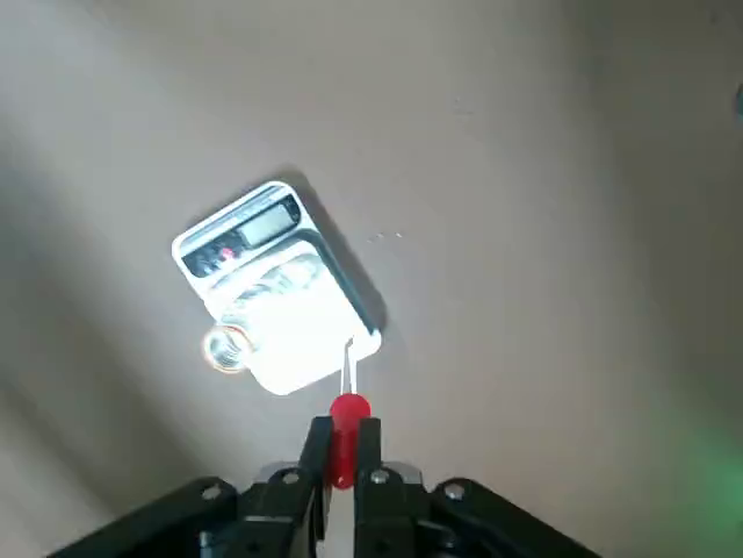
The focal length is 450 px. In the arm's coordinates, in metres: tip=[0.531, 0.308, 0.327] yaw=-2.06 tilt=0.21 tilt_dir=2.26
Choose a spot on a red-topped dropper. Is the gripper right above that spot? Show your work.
Red-topped dropper: at (348, 413)
Spot straight below the gripper: (390, 239)
Gap right in the picture ≈ 0.000 m
Gap up in the picture ≈ 0.007 m, ignoring height (the point only appears below the landing spot because of the viewpoint)
Picture right, in the arm's axes = (cos(yaw), sin(yaw)) = (cos(-2.06), sin(-2.06)) = (-0.470, -0.883)
Picture up, in the arm's axes = (-sin(yaw), cos(yaw)) = (0.883, -0.470)
Move = gap right · picture right + gap up · picture up = 0.000 · (-0.470, -0.883) + 0.007 · (0.883, -0.470) = (0.006, -0.003) m
New position = tip + move = (0.531, 0.308) + (0.006, -0.003) = (0.537, 0.305) m
Distance to move = √(0.006² + (-0.003)²) = 0.007 m
Lined up (within 0.02 m)? 0.007 < 0.02, so yes
